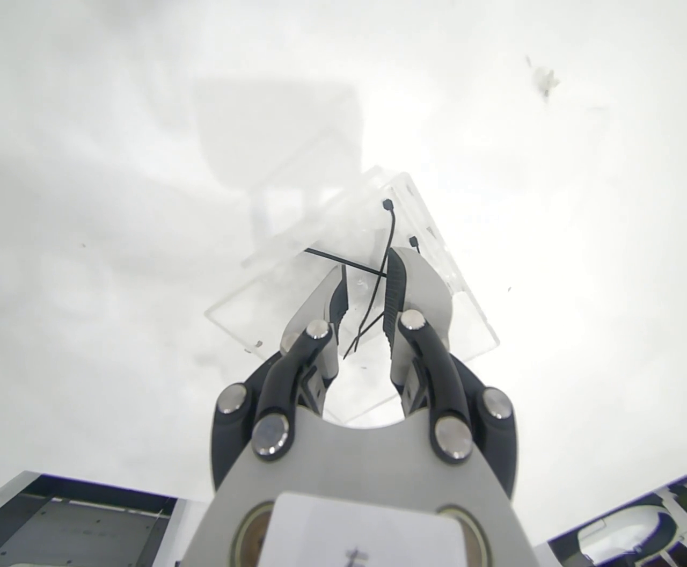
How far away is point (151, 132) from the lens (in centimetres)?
10.1

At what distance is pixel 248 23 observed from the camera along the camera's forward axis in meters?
0.09

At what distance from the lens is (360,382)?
0.18 metres

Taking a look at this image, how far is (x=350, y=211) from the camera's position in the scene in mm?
123

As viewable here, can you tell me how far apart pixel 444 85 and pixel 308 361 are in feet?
0.40

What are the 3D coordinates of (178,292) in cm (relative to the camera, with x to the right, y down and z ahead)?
(-10.4, 1.5, 13.4)

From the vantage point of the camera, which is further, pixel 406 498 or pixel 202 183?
pixel 202 183

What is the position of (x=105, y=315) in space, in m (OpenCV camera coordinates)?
(-0.147, 0.029, 0.136)

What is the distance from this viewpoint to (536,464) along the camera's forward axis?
0.25 meters

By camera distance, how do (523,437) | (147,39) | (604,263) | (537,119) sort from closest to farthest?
(147,39) < (537,119) < (604,263) < (523,437)

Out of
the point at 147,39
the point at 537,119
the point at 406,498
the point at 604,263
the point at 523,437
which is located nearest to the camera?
the point at 406,498

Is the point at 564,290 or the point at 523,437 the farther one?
the point at 523,437

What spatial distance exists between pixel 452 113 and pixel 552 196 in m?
0.07

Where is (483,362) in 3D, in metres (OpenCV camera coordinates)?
(0.091, 0.073, 0.181)

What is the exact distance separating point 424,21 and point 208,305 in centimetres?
17.1

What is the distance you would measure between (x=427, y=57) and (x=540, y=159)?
0.242ft

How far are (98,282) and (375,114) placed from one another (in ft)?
0.54

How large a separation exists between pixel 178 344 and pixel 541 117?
0.768ft

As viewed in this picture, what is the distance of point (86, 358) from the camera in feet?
0.48

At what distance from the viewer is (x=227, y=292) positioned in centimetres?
13.6

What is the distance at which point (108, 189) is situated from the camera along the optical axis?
0.11 m

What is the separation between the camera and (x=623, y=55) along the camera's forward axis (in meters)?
0.10
